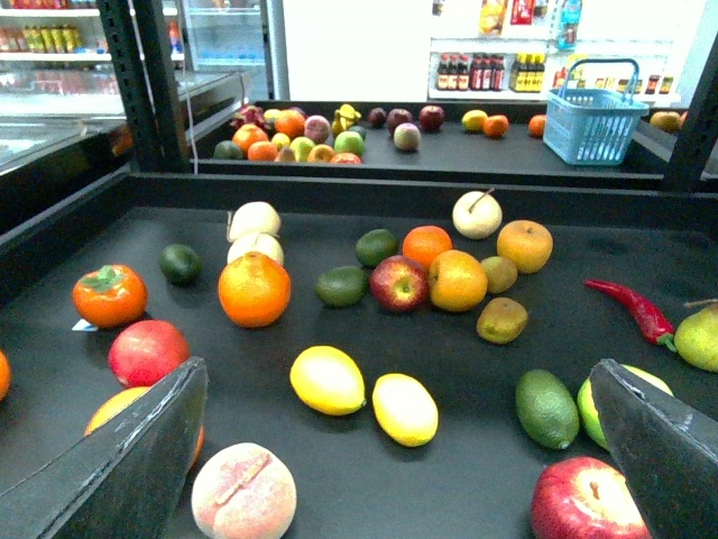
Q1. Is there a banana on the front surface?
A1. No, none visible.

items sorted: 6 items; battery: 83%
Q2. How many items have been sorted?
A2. 6 items have been sorted.

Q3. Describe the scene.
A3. A dark surface holds scattered fruit and vegetables, including lemons, apples, a peach and a red chilli, with two dark gripper fingers reaching in from the sides. Behind it is another dark display with more produce and a plastic basket. Shelves of bottles and other goods line the background.

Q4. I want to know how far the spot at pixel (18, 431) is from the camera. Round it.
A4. 0.48 m

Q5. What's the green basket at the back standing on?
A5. The basket is light blue, not green, and it stands on the dark surface at the back.

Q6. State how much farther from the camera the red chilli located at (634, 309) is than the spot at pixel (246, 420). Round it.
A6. 0.16 m

